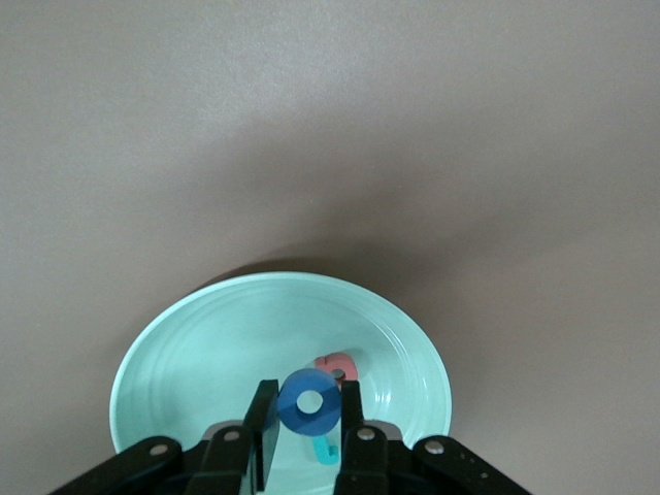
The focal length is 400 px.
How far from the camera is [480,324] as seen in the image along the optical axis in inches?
9.98

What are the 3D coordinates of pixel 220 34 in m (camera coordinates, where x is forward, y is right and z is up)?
(0.191, -0.054, 0.105)

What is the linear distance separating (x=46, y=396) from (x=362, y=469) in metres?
0.239

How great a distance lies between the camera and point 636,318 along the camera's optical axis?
0.262 meters

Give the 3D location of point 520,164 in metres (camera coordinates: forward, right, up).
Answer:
(0.223, 0.105, 0.049)

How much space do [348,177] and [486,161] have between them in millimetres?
78

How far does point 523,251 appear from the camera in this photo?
0.788 ft

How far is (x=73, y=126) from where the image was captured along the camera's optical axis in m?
0.199

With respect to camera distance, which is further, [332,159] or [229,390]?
[229,390]

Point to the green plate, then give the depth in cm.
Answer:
(185,356), 23.8 cm

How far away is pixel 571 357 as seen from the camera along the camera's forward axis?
26.8 centimetres

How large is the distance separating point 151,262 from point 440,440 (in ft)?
0.592

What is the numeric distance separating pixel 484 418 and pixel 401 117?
0.211m

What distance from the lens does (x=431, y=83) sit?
206 mm

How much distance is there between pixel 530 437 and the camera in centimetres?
28.7

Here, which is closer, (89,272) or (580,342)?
(89,272)

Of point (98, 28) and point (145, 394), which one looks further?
point (145, 394)

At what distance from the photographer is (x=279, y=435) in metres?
0.262
